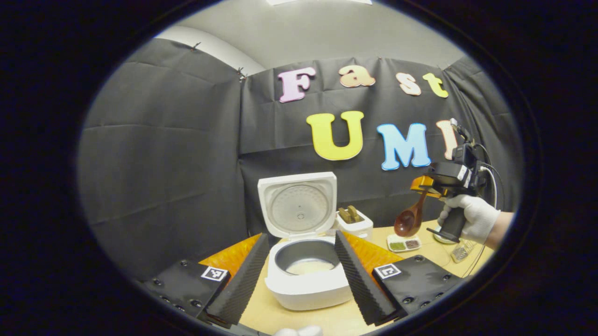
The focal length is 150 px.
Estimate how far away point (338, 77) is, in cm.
87.5
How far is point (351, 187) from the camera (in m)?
0.886
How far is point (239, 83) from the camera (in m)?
1.048
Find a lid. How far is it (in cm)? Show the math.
Location: (297, 196)
Edges: (261, 208), (336, 202)
Size in the image = √((336 − 261)² + (208 − 202)²) = 75 px
Actual size ≈ 25.6 cm
Distance = focal length × actual size / size in the image = 150 × 25.6 / 75 = 51.2 cm
